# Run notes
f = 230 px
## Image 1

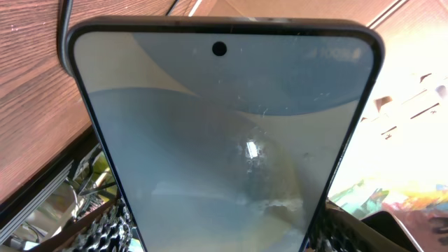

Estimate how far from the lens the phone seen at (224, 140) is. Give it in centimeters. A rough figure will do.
7
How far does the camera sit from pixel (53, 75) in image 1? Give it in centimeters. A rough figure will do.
18
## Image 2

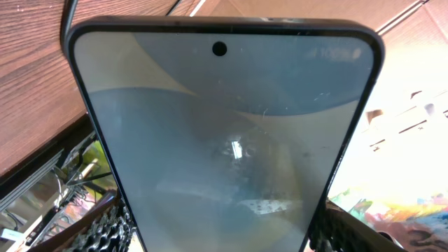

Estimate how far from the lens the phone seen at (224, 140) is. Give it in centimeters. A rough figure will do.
7
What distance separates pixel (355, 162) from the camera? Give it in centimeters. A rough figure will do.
106
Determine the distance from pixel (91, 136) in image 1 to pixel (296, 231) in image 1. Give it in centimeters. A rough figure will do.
36
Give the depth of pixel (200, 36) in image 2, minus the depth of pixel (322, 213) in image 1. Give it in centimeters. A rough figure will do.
-3
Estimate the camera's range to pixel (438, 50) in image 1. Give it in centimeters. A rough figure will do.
74
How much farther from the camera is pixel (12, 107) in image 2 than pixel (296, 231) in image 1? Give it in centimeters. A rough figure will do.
9
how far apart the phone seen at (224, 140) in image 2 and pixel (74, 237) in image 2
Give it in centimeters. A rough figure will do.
5
